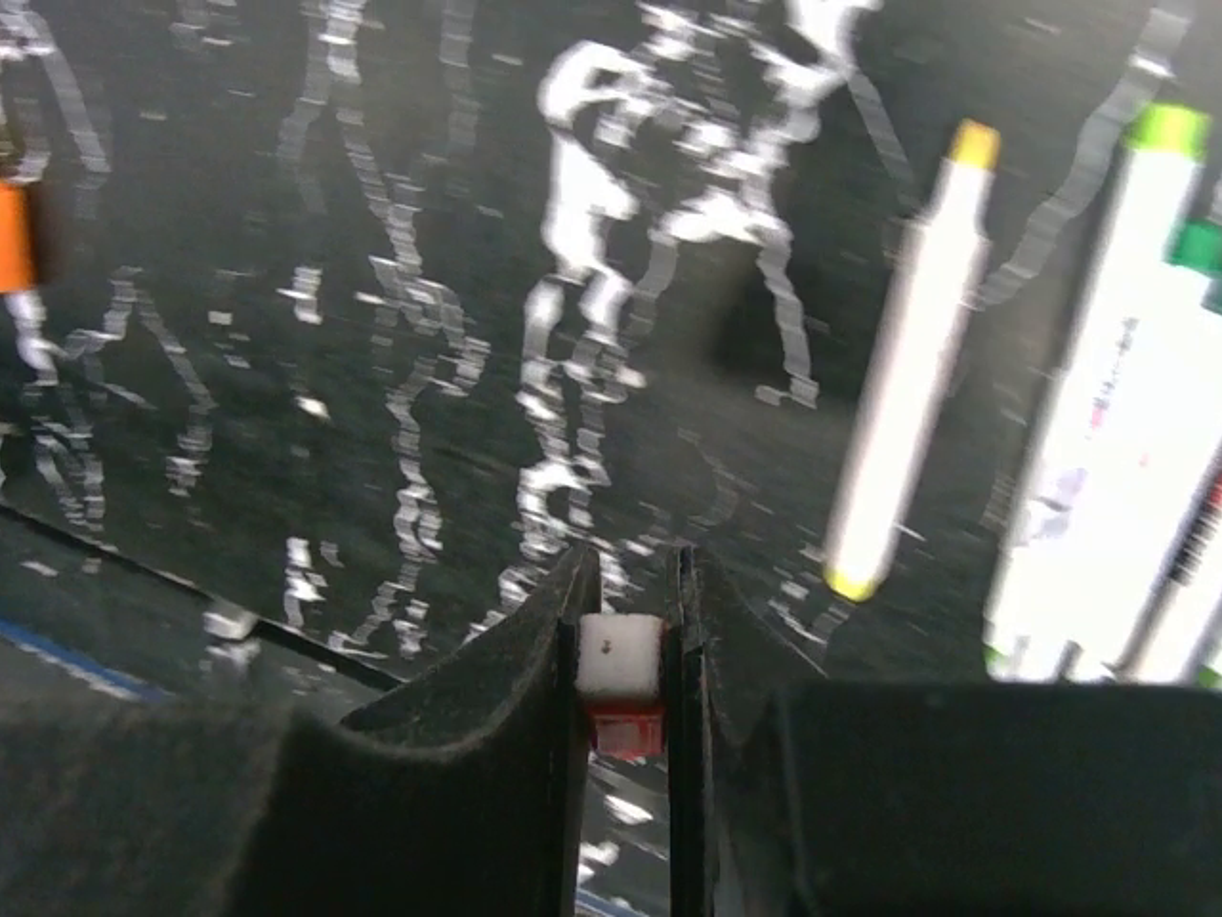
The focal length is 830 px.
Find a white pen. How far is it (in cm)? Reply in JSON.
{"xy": [934, 285], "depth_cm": 17.2}
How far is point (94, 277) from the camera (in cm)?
23.5
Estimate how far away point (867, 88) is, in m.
0.16
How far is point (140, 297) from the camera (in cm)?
23.4
